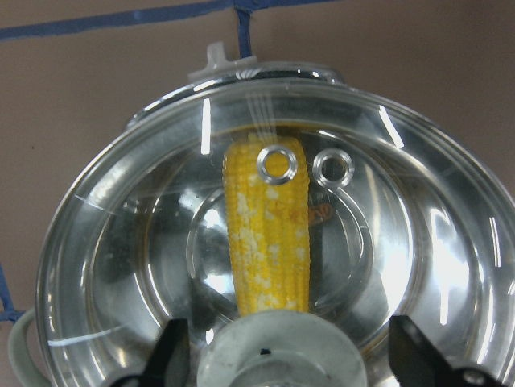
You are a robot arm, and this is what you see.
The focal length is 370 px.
- pointing line of jaws within 2 cm of the corn
Return a boolean.
- false
- Along the approach axis only, how far from the fingertips to the corn, in cm?
- 5.1 cm
